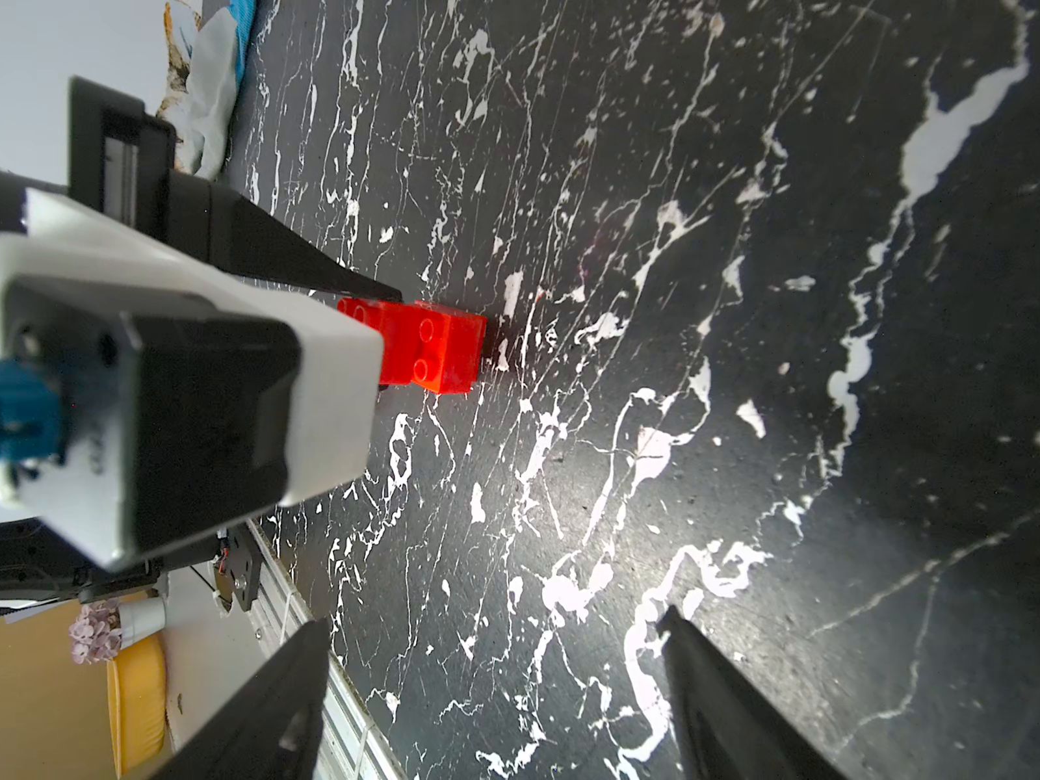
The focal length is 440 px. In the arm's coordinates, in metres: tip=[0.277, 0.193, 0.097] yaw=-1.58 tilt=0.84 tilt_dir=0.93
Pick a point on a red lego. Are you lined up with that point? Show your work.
Red lego: at (431, 334)
Spot straight below the gripper: (662, 544)
Offset right in the picture ~ -0.082 m
Offset up in the picture ~ 0.074 m
Picture right, in the arm's axes = (cos(yaw), sin(yaw)) = (cos(-1.58), sin(-1.58)) = (-0.009, -1.000)
Picture up, in the arm's axes = (-sin(yaw), cos(yaw)) = (1.000, -0.009)
Move = offset right * picture right + offset up * picture up = -0.082 * (-0.009, -1.000) + 0.074 * (1.000, -0.009) = (0.075, 0.081) m
New position = tip + move = (0.277, 0.193) + (0.075, 0.081) = (0.352, 0.274) m
Distance to move = sqrt(0.075**2 + 0.081**2) = 0.110 m
Lined up (within 0.02 m)? 0.110 >= 0.02, so no
